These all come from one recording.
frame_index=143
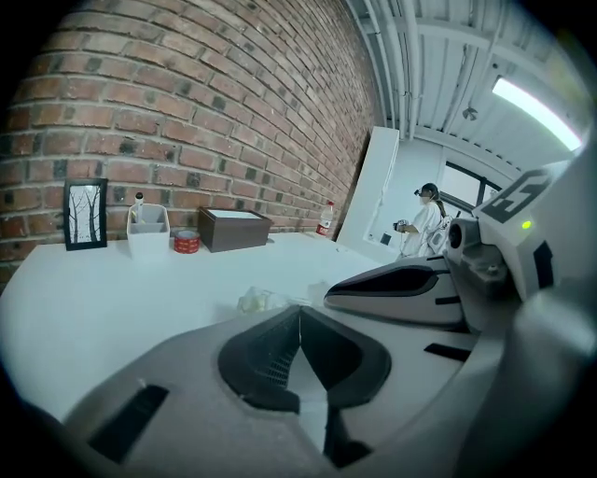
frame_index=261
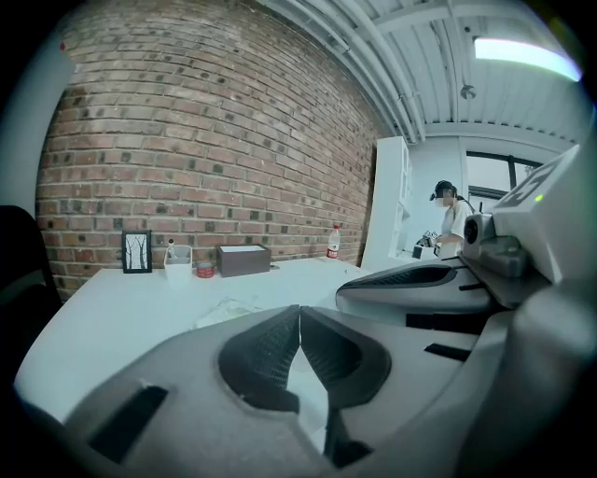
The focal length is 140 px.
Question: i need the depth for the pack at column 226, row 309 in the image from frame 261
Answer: ~8.8 in

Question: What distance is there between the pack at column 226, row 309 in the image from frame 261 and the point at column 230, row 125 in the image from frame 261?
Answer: ~25.9 in

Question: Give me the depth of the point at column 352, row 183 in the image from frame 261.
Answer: ~42.3 in

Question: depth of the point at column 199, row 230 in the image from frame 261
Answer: ~18.9 in

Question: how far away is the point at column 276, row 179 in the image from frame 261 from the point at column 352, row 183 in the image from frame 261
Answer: ~28.1 in

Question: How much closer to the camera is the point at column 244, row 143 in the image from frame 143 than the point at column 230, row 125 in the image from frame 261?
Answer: 2.8 in

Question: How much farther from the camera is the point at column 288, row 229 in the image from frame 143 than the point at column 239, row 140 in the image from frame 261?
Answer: 10.9 in

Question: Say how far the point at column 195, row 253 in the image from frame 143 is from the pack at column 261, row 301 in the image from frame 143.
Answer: ~10.1 in

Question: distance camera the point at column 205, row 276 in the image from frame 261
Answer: ~16.7 in

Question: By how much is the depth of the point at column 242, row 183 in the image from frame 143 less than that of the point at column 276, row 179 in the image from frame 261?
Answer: 7.9 in

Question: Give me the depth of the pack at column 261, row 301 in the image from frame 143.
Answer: ~6.3 in

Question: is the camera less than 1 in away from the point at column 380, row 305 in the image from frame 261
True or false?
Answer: false

